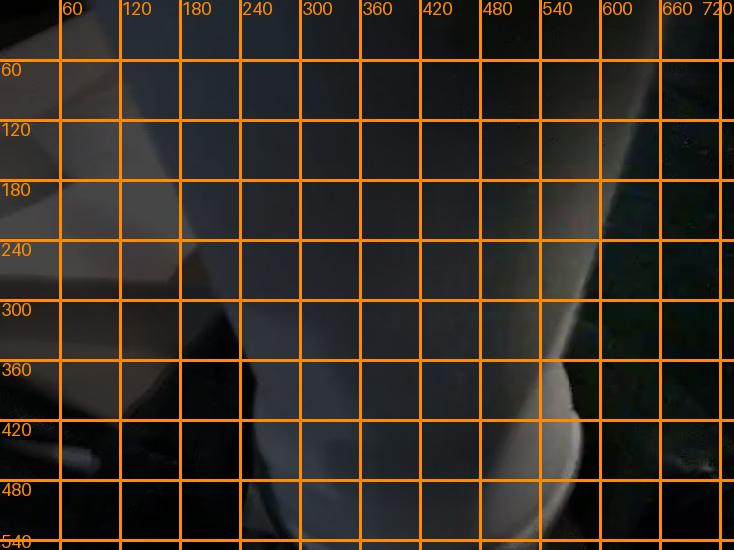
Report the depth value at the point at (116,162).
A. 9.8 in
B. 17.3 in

A

